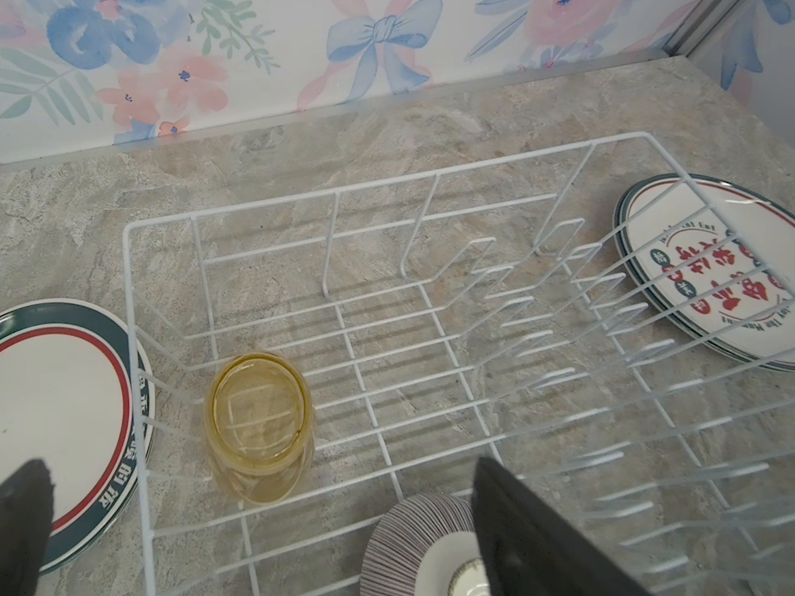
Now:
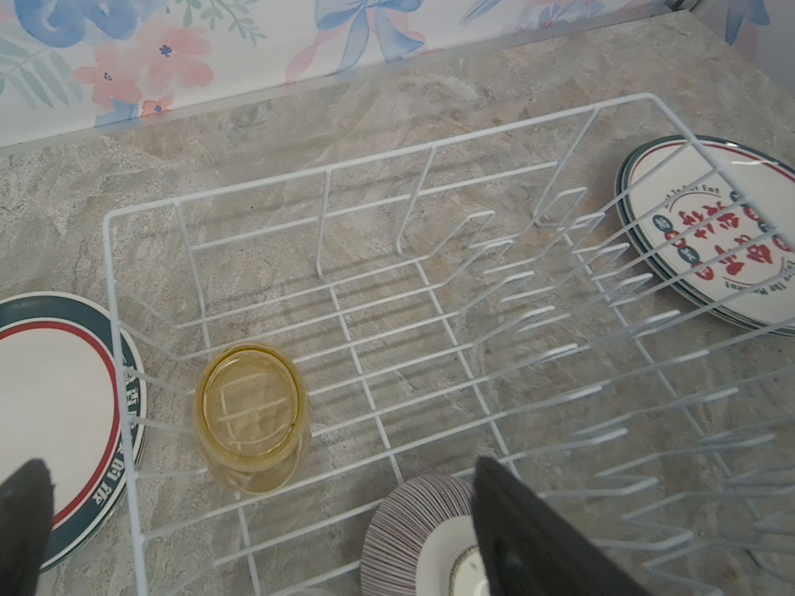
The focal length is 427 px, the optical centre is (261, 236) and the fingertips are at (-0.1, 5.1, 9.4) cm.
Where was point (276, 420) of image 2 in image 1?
[280, 432]
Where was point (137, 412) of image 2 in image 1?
[146, 415]
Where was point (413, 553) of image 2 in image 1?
[412, 566]
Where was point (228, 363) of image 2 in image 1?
[238, 369]
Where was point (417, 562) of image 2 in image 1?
[417, 575]
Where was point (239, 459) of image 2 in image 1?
[246, 462]
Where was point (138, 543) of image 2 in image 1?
[147, 538]
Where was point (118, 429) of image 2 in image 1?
[126, 434]
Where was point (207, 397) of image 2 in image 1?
[217, 402]
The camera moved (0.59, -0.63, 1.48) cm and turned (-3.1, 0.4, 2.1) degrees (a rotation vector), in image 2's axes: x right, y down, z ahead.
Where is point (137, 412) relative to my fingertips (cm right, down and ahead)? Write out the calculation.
Match in image 1: (146, 415)
Lens distortion: small, but non-square pixels can throw off triangulation
Estimated depth ~ 30.9 cm
Right of the camera ~ -8.9 cm
Down from the camera ~ 11.9 cm
From the fingertips = (right, down, depth) - fingertips = (-8.9, 11.9, 30.9) - (-0.1, 5.1, 9.4) = (-8.8, 6.8, 21.5) cm
Between the fingers? no
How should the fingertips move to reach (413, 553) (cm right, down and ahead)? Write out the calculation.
Match in image 1: (412, 566)
Lens distortion: small
Corrected for the turn = (412, 566) rotated by (3.1, -0.4, -2.1) degrees = (414, 524)
Shift in y = 524 - 553 = -29 px
Pixels from centre = 524 - 236 = 288 px
Depth = (focal length * move down - pixels from centre * move ahead) / shift = (427 * (-0.63) - 288 * 1.48) / (-29) = (-269.01 - 426.24) / (-29) = -695.25 / (-29) = 24.0 cm
Right of the camera ~ 8.6 cm
Down from the camera ~ 16.6 cm
From the fingertips = (right, down, depth) - fingertips = (8.6, 16.6, 24.0) - (-0.1, 5.1, 9.4) = (8.7, 11.5, 14.6) cm
Between the fingers? no
